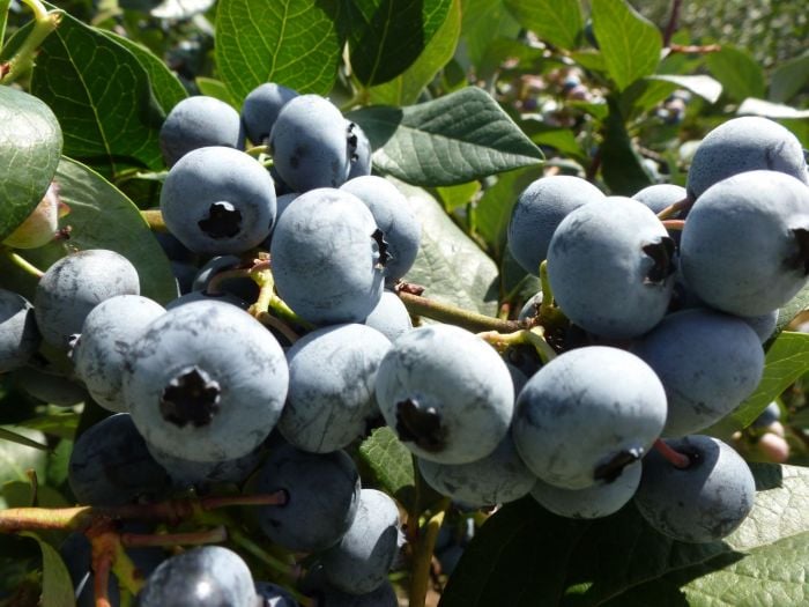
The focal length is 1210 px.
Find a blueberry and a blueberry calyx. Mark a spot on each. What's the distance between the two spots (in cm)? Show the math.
Blueberry: pixel (206, 382), depth ≈ 11.7 cm
Blueberry calyx: pixel (191, 398), depth ≈ 11.7 cm
Gap across the image ≈ 0.2 cm
Depth gap = 11.7 − 11.7 = 0.0 cm
Distance = √(gap across the image² + depth gap²) = √(0.2² + 0.0²) = 0.2 cm
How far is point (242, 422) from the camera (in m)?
0.120
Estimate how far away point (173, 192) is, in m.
0.144
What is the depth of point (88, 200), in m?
0.157
